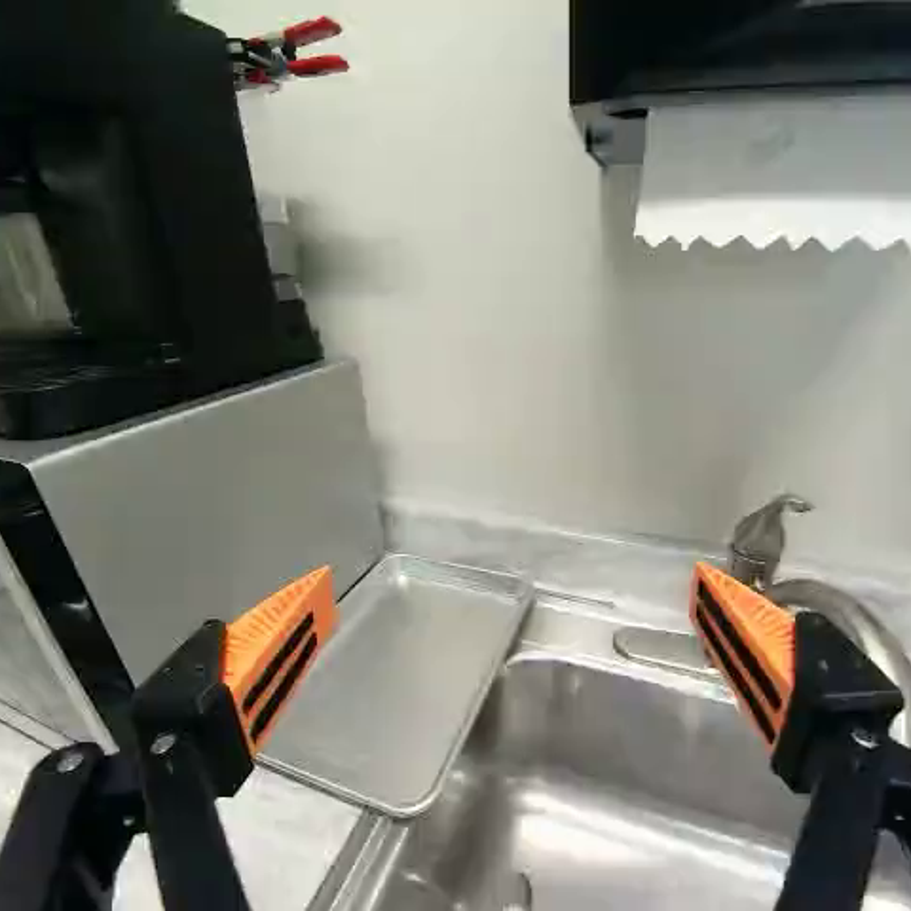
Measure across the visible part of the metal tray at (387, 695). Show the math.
Real span ≈ 30.9 cm
Endpoints: (339, 795), (452, 565)
Span in the image = sqrt((452 - 339)^2 + (795 - 565)^2) = 256 px
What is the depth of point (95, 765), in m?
0.101
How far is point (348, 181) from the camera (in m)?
0.528
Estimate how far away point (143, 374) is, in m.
0.352
